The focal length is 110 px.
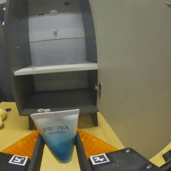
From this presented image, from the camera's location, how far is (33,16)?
502mm

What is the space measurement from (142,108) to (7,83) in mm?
1028

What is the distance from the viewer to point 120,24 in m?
0.231

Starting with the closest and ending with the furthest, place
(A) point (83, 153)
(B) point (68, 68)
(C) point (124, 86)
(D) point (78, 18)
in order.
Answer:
1. (A) point (83, 153)
2. (C) point (124, 86)
3. (B) point (68, 68)
4. (D) point (78, 18)

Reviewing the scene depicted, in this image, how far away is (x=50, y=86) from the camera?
0.665 meters

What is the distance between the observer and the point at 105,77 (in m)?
0.382

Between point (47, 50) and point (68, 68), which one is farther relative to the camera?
point (47, 50)

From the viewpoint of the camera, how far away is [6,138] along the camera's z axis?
0.358 m

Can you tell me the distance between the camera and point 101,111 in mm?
428

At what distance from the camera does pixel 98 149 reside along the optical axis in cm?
9.0

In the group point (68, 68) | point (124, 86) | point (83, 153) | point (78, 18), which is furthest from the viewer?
point (78, 18)

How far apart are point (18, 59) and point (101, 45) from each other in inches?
13.91

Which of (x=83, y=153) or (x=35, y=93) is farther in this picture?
(x=35, y=93)

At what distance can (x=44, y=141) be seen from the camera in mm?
113

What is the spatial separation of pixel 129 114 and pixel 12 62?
0.445 metres

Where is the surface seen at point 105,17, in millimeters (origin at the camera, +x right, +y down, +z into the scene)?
(78, -244, 285)

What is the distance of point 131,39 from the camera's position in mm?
215

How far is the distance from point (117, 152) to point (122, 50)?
25.7 cm

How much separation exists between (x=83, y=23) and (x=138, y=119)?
628 millimetres

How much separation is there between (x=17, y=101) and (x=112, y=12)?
0.508m

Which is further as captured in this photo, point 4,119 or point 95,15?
point 4,119

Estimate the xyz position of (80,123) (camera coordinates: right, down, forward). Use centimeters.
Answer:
(-1.6, 21.8, 52.6)

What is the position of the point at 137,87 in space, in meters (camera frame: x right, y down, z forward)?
(0.119, 0.005, 0.227)
